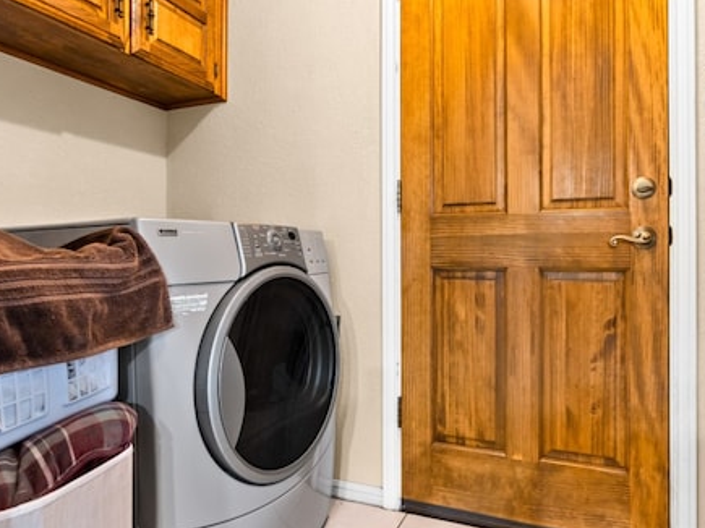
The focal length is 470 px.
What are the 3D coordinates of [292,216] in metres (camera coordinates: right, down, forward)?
(-0.21, -0.18, 1.74)

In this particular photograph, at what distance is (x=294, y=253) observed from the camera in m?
1.31

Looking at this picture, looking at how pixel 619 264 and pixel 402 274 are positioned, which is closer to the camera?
pixel 619 264

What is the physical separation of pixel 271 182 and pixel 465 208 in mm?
752

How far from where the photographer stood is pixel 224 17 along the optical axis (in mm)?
1851

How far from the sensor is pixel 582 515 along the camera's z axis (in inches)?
51.1

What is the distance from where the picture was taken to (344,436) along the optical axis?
5.40ft

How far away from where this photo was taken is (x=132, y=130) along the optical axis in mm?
1911

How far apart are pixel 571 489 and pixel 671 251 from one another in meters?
0.74

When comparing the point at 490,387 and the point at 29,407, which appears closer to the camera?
the point at 29,407

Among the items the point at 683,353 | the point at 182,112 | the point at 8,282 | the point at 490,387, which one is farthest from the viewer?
the point at 182,112

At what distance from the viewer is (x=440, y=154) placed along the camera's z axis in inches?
58.5

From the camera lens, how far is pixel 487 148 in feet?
4.67

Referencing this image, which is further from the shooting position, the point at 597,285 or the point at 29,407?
the point at 597,285

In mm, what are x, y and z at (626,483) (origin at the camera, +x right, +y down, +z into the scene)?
(768, 613, 1251)

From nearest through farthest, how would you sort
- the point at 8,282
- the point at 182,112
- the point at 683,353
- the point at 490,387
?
the point at 8,282 < the point at 683,353 < the point at 490,387 < the point at 182,112

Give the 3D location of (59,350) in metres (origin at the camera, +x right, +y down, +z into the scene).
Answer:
(-0.45, 0.13, 0.76)

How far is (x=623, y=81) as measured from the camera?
4.05 ft

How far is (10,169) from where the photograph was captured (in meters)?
1.55

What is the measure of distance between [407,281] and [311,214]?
0.43 metres

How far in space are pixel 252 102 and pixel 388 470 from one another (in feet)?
4.68

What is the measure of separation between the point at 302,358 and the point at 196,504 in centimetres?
44

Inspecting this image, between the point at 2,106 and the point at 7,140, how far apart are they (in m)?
0.10
